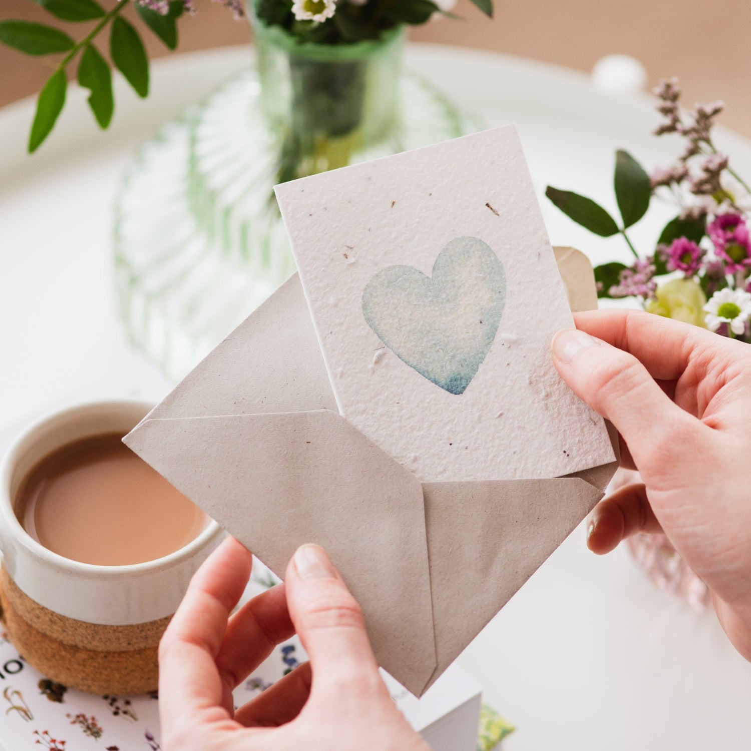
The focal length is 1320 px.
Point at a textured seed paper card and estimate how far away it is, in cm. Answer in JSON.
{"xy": [441, 309], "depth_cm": 37.8}
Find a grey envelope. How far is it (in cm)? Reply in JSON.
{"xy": [357, 488], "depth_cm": 36.2}
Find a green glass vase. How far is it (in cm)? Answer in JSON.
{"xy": [235, 174], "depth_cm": 53.6}
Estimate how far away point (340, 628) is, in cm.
34.4
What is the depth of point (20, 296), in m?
0.562
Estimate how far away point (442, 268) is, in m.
0.379
